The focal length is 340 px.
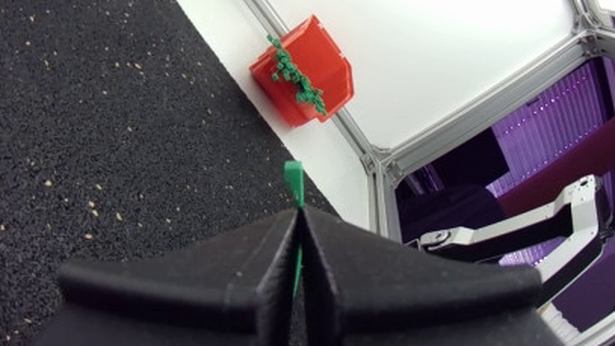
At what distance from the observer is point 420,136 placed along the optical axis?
2.838 feet

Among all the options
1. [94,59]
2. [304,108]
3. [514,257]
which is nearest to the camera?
[94,59]

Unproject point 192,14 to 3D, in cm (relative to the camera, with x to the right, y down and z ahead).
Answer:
(-18.1, -24.4, 47.3)

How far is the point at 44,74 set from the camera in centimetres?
19.7

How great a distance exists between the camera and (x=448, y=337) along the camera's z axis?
0.038 meters

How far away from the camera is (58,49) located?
21.5 centimetres

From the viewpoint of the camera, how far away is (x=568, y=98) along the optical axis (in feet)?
7.479

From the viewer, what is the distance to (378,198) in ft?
2.539

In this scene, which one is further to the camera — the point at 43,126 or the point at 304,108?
the point at 304,108

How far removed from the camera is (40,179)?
0.171m

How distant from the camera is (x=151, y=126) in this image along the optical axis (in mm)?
288

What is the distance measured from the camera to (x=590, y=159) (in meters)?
1.887

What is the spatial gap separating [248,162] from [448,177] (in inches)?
79.05

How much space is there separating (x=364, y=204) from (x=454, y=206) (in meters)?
0.517

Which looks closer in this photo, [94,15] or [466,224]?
[94,15]

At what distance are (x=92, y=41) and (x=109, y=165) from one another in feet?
0.415

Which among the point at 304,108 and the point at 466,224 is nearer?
the point at 304,108

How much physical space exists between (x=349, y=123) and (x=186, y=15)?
525 mm

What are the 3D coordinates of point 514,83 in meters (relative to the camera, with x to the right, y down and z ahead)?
(0.540, -0.212, 0.753)

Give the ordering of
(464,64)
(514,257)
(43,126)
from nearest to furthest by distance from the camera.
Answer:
(43,126)
(464,64)
(514,257)

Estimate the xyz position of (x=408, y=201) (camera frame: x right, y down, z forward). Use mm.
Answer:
(369, 111, 1220)

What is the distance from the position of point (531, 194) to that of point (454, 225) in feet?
4.941

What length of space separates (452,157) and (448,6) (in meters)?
1.506
